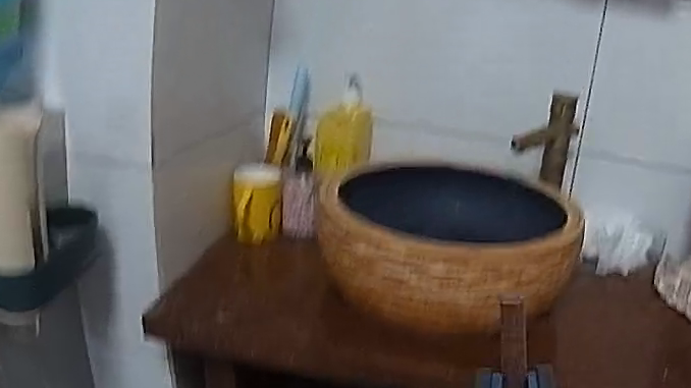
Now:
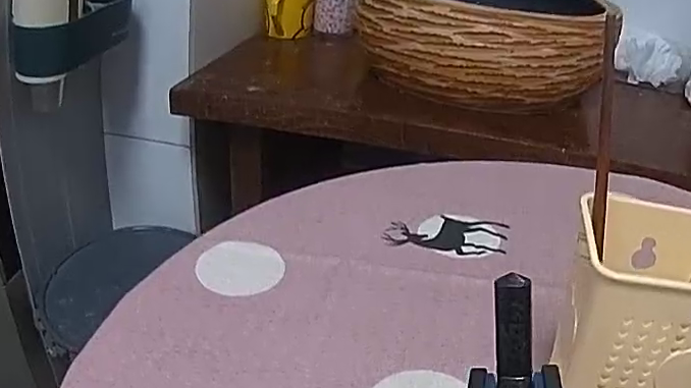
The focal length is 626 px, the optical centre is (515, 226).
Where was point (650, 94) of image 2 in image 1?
[619, 286]
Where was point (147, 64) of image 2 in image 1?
[119, 276]
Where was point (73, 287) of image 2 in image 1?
out of view
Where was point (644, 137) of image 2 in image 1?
[610, 346]
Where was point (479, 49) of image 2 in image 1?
[436, 288]
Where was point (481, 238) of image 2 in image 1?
out of view
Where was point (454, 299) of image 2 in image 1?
out of view
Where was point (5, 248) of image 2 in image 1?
out of view
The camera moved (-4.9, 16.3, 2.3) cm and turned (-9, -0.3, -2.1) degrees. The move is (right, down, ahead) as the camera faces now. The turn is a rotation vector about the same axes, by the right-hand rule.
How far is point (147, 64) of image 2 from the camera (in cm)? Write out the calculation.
Match in image 1: (119, 276)
Lens distortion: too large to triangulate
Estimated depth ≈ 75.8 cm
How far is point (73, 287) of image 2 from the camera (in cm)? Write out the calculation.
Match in image 1: out of view, so can't triangulate
Estimated depth ≈ 70.2 cm
